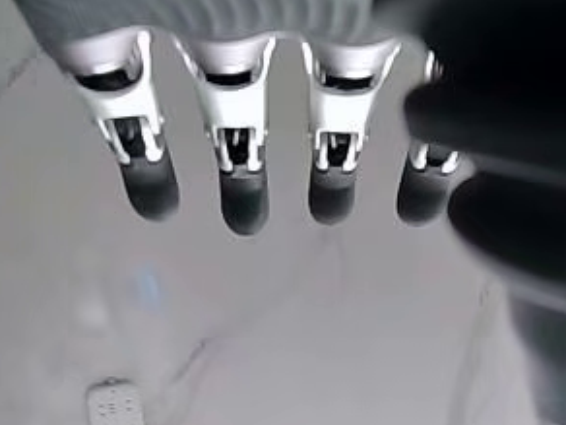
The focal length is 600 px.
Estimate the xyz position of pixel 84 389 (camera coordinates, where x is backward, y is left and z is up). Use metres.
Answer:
(-0.838, 0.281, -0.248)

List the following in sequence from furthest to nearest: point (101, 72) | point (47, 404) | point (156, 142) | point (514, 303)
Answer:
1. point (47, 404)
2. point (156, 142)
3. point (101, 72)
4. point (514, 303)

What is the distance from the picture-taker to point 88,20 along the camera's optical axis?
0.330 feet

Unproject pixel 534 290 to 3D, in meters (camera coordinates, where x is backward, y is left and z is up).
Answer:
(-0.062, -0.027, -0.008)

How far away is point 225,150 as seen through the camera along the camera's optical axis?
0.159 metres

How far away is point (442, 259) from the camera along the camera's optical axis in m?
1.058

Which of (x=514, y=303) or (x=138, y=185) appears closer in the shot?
(x=514, y=303)

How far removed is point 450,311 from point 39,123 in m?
0.708

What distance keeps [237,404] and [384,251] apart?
35.5cm

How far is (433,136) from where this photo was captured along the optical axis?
2.73 inches

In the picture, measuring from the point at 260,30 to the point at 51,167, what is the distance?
2.688 ft

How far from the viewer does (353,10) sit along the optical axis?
80 mm

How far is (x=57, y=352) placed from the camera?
83.2cm

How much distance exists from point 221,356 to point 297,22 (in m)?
0.867

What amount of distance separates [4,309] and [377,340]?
1.856ft

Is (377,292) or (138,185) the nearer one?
(138,185)

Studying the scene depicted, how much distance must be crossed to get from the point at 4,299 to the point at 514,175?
0.856m

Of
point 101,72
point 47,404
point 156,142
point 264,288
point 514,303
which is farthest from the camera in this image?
point 264,288

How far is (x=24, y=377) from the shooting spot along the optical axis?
2.668 feet

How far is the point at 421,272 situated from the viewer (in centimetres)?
104.3

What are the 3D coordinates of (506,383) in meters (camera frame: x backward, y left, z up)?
(-1.102, -0.431, -0.325)

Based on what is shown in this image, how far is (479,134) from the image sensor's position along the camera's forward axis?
2.49 inches

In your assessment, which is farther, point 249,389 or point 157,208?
point 249,389
